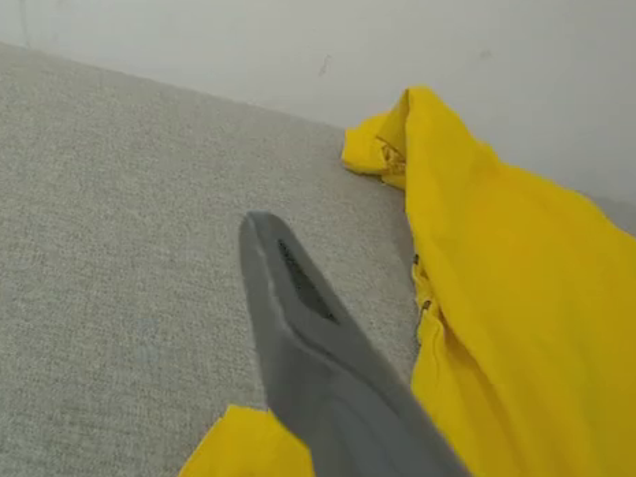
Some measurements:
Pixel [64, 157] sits 29.7 centimeters from the camera.
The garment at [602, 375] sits 30.9 centimeters from the camera.
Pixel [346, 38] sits 57.6 centimeters from the camera.
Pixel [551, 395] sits 28.0 centimeters from the camera.
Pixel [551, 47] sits 61.4 centimeters from the camera.
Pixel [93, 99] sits 35.7 centimeters from the camera.
